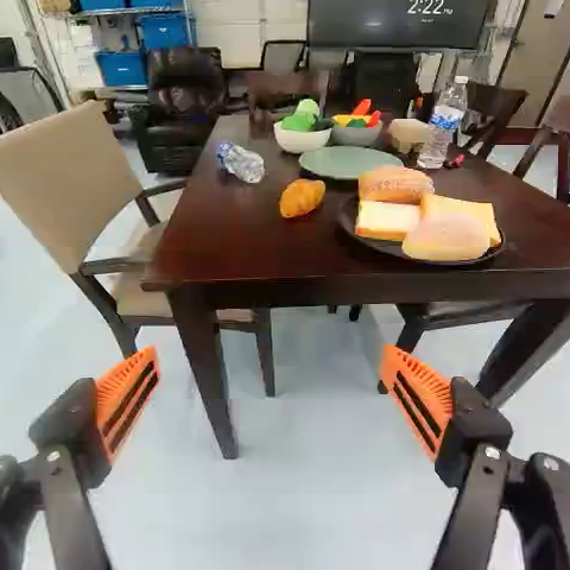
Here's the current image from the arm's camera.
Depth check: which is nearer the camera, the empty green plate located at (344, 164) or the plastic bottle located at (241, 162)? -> The plastic bottle.
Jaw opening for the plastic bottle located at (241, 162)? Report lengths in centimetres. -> About 6.1 centimetres.
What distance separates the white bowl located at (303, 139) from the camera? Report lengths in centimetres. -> About 75.6 centimetres.
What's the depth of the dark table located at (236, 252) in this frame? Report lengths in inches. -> About 16.6 inches.
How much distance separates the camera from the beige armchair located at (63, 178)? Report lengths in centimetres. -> About 63.8 centimetres.
